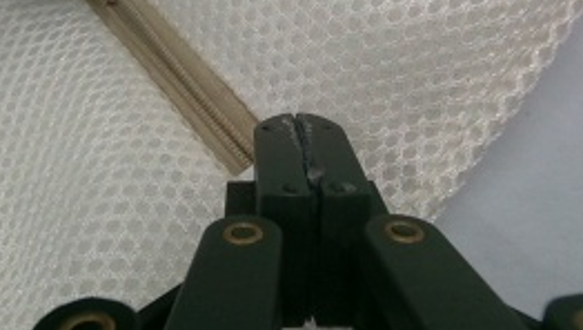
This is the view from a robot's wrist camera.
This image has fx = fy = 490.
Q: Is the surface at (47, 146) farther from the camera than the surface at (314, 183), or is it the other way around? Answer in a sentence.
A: The surface at (47, 146) sits farther back.
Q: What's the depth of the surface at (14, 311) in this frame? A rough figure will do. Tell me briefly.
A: 9 centimeters or so.
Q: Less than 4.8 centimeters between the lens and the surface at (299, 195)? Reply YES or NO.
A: NO
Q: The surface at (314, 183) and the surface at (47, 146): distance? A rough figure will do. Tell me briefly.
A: Somewhere around 6 centimeters.
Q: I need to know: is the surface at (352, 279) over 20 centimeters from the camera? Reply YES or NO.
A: NO
